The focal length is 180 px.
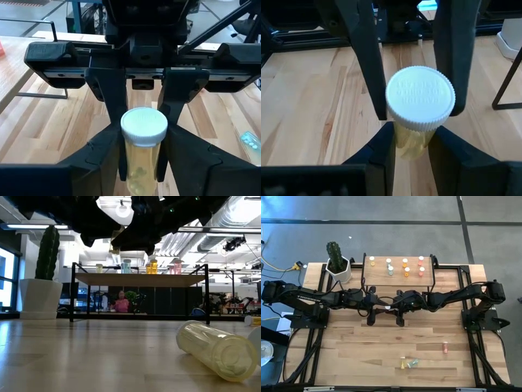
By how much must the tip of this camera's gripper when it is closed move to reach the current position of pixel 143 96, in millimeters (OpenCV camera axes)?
(23, -23, 337)

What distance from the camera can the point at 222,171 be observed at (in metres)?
0.054

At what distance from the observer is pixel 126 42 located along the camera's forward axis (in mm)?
135

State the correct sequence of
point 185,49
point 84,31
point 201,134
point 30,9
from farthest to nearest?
point 30,9 > point 84,31 > point 185,49 > point 201,134

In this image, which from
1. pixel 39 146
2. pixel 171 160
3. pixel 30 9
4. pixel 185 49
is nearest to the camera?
pixel 171 160

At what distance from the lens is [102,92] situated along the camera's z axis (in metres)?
0.128

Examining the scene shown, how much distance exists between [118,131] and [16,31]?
3.403m

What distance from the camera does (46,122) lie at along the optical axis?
0.366m

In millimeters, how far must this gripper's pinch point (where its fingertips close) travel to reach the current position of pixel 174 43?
72

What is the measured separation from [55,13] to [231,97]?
371.4 centimetres

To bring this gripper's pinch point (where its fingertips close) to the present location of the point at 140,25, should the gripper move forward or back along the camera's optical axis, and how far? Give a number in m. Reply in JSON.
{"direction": "forward", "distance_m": 0.018}

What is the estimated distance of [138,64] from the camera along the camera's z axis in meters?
0.138

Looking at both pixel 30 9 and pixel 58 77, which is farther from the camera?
pixel 30 9

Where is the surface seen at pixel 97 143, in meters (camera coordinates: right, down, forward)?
(-0.014, 0.019, 0.073)

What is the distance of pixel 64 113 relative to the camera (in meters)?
0.388

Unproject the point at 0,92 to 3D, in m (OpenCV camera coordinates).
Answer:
(-0.158, -0.006, 0.211)

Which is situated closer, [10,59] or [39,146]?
[10,59]

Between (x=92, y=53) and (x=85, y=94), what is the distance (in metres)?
0.320

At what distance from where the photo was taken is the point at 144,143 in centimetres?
9.4

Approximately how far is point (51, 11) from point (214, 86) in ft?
13.037

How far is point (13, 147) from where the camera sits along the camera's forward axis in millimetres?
317

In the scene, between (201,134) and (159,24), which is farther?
(201,134)

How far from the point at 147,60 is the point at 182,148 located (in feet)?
0.245

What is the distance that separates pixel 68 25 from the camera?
187.6cm

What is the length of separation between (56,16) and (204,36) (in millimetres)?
3381

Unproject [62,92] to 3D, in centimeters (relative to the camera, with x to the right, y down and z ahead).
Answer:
(-17.0, -1.4, 44.2)

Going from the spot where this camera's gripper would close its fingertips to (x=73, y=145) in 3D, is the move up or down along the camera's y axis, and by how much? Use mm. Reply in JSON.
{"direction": "down", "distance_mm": 68}
